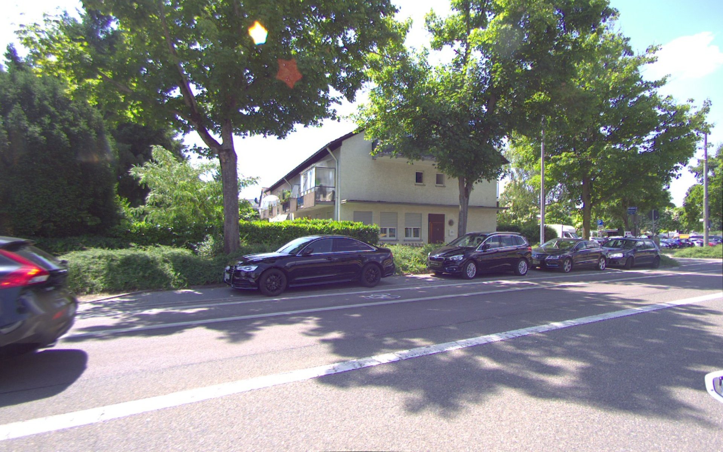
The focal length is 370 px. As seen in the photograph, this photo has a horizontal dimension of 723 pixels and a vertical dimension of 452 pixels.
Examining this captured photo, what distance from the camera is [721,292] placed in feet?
30.3

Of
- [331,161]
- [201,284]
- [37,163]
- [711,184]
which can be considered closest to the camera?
[201,284]

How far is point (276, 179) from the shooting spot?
40.2m

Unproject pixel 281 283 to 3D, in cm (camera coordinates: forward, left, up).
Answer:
(925, 207, -132)

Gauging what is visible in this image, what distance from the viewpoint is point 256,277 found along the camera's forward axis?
9034mm

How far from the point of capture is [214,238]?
12352 mm

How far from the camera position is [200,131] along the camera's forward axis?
38.6 ft

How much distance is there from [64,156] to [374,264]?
10.4 m

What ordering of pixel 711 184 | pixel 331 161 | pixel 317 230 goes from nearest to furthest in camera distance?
pixel 317 230 → pixel 331 161 → pixel 711 184

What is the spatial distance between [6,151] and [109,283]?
11.2 meters

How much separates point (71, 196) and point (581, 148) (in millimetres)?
26452

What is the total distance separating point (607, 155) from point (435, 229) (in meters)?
10.6

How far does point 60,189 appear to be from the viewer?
39.3 ft

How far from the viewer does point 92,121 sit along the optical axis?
13.6 meters

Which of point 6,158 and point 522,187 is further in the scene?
point 522,187

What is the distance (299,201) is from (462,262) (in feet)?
52.9

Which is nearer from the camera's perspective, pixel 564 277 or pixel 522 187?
pixel 564 277

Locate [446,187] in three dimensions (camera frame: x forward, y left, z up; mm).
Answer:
(25632, -5714, 2765)

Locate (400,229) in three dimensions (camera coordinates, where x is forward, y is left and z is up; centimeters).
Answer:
(2425, -240, -8)

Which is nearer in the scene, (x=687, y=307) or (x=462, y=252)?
(x=687, y=307)

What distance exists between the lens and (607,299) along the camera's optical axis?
26.6 ft

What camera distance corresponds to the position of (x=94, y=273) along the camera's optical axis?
3783 mm

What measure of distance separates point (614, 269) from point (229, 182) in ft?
52.1
